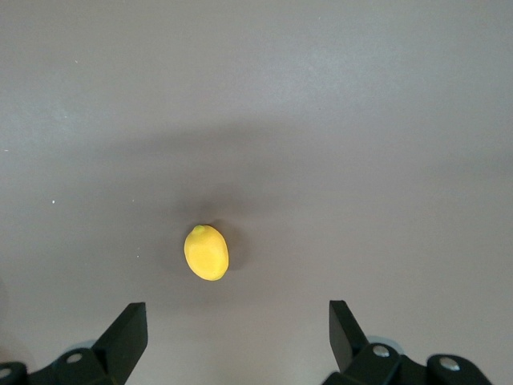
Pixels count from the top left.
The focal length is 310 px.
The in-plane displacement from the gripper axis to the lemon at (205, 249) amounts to 0.063 metres left and 0.053 metres down.
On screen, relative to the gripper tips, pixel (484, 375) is lower.
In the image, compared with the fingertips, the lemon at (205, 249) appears higher.
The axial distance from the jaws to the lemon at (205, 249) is 0.283 metres.
